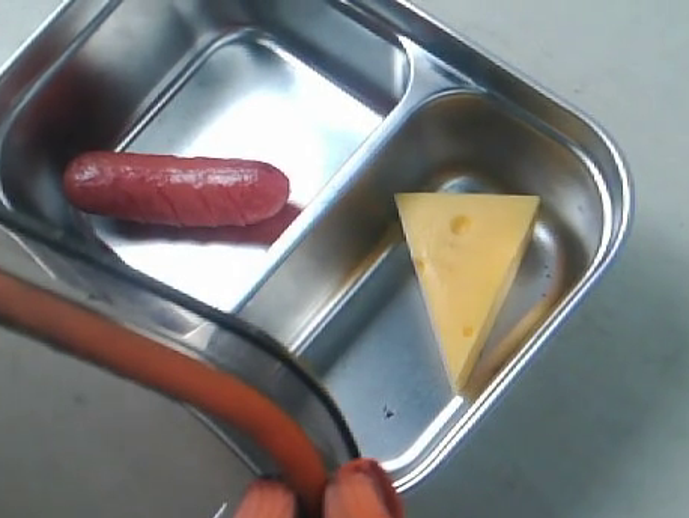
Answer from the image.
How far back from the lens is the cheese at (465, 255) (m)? 0.259 m
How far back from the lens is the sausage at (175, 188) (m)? 0.298 m
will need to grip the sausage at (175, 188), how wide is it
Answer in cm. 2.9 cm
